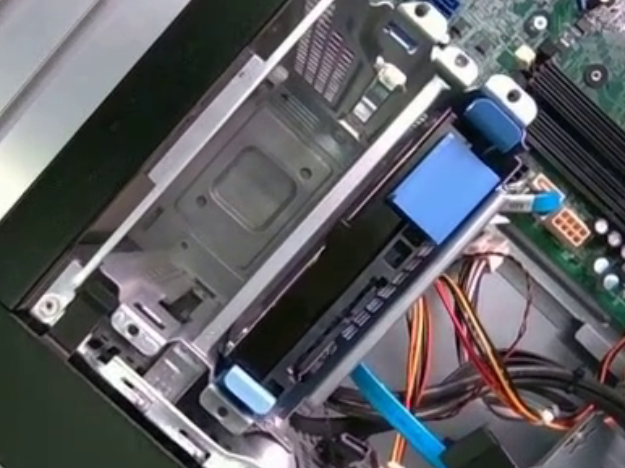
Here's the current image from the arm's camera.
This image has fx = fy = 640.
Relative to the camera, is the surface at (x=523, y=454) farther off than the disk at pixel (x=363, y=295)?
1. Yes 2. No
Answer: 1.
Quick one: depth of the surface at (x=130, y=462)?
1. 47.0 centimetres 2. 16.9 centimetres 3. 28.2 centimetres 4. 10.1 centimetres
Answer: 2.
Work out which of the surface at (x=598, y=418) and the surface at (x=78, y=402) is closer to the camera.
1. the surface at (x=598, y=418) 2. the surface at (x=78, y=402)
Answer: 2.
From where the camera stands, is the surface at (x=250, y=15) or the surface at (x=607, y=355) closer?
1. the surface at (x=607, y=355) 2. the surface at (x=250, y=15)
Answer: 2.
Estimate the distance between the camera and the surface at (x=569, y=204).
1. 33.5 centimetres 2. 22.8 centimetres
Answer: 1.
